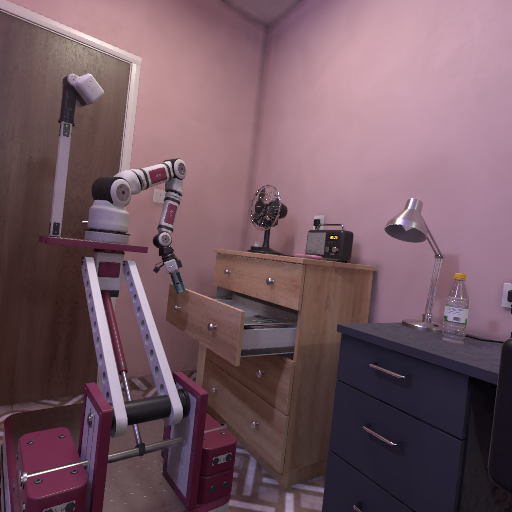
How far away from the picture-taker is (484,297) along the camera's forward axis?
4.181 ft

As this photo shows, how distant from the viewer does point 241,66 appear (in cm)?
256.9

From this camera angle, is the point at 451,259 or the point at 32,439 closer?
the point at 32,439

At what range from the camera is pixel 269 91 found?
2590 millimetres

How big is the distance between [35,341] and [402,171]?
2072 millimetres

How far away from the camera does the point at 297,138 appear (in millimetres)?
2265

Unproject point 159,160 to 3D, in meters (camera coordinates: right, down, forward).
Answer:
(-0.614, -0.607, 2.254)

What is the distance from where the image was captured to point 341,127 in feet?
6.386

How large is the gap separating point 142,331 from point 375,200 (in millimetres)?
1211

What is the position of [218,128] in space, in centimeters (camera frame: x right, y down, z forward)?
(-26.4, -89.7, 249.2)

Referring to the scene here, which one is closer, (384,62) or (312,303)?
(312,303)

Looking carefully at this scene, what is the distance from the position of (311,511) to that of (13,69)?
2.424m

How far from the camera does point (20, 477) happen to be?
2.606 feet

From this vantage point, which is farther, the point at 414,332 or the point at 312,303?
the point at 312,303

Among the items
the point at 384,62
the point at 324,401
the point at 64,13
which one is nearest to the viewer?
the point at 324,401

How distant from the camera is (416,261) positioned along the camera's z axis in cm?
150.7

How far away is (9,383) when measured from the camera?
187.0 centimetres

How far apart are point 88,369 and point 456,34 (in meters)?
2.491

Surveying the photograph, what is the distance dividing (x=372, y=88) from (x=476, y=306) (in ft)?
3.814

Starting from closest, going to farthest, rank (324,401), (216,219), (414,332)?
(414,332) < (324,401) < (216,219)

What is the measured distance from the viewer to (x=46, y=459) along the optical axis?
0.859 m

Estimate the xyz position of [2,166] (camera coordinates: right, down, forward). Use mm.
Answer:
(-1277, -451, 1786)

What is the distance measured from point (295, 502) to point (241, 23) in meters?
2.886
